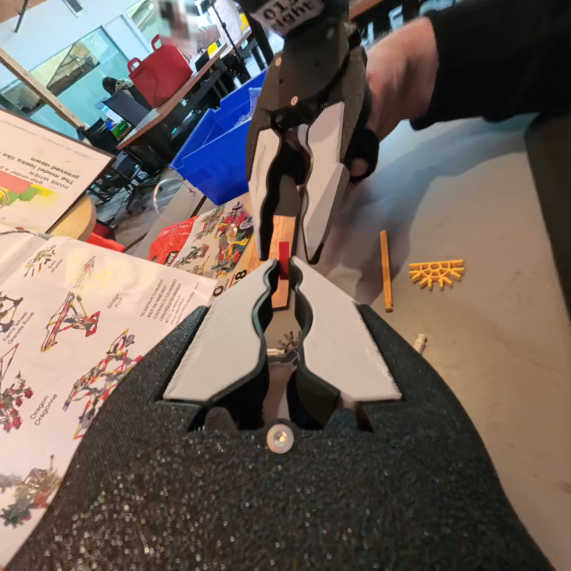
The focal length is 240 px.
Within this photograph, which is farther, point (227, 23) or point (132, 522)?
point (227, 23)

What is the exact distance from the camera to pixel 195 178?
1.396ft

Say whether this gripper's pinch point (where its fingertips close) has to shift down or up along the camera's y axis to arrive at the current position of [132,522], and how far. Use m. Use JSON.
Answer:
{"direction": "down", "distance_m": 0.055}

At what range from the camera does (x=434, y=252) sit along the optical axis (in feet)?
0.68

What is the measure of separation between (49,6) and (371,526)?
8.71m

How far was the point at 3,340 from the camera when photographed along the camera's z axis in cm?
13.2

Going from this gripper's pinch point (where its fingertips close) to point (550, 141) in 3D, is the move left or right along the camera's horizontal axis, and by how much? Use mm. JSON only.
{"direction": "right", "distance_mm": 213}

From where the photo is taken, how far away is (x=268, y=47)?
1.10 meters

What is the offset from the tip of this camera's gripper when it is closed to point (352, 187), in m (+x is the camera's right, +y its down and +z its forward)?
(0.075, -0.095, 0.120)

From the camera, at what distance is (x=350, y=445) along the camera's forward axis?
5.0 centimetres

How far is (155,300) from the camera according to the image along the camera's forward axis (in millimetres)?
149

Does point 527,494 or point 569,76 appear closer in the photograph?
point 527,494

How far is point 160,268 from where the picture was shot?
158 millimetres

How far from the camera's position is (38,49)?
483.9 centimetres

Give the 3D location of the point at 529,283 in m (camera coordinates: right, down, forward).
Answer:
(0.166, -0.001, 0.163)

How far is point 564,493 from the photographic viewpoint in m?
0.11

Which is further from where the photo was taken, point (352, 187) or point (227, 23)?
point (227, 23)

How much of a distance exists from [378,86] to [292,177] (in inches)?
3.62

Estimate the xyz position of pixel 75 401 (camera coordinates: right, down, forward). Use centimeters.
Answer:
(-10.7, 6.0, 12.3)

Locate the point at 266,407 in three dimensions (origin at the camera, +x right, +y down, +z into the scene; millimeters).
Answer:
(-17, 106, 207)

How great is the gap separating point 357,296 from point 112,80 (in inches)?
171.92

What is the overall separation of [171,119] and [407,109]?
226.5cm

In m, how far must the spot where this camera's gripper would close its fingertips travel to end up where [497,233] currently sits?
0.17

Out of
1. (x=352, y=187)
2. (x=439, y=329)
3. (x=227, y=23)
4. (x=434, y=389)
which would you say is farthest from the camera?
(x=227, y=23)

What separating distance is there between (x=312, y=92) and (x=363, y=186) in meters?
0.16

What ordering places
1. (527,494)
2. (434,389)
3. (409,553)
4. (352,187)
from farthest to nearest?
(352,187), (527,494), (434,389), (409,553)

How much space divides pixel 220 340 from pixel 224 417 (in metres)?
0.03
